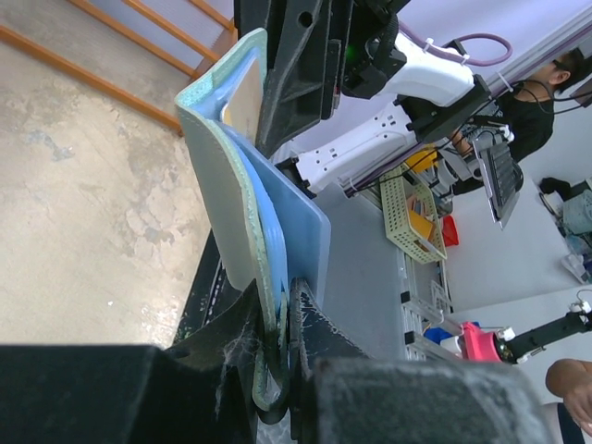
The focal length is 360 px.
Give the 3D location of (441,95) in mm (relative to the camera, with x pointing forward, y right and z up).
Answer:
(487, 192, 176)

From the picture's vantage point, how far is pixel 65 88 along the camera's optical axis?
56.3cm

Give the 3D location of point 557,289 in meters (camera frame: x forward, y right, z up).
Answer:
(2.512, 1.812, -0.458)

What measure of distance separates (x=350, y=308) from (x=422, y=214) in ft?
1.517

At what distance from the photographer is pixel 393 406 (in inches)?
1.23

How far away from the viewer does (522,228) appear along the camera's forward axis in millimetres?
2930

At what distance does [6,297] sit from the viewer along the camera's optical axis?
0.395 meters

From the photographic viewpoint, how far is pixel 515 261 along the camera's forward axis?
9.308ft

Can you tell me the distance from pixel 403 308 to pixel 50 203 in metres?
0.806

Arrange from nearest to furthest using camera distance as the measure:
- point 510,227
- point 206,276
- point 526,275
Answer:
1. point 206,276
2. point 526,275
3. point 510,227

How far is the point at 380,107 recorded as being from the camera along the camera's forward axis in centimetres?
84.2

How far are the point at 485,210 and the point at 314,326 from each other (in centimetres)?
362.2

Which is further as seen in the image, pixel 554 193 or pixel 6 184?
pixel 554 193

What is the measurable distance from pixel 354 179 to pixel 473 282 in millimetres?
2480

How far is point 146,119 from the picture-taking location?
0.649m

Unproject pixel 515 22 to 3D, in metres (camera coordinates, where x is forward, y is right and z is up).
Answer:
(0.690, 0.417, 0.393)

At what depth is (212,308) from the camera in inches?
22.34

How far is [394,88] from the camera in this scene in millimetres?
431

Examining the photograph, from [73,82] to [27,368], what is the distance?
27.10 inches

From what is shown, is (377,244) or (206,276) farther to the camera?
(377,244)

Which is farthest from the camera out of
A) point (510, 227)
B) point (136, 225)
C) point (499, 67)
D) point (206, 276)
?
point (510, 227)

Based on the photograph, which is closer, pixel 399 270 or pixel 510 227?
pixel 399 270

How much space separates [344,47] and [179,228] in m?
0.443
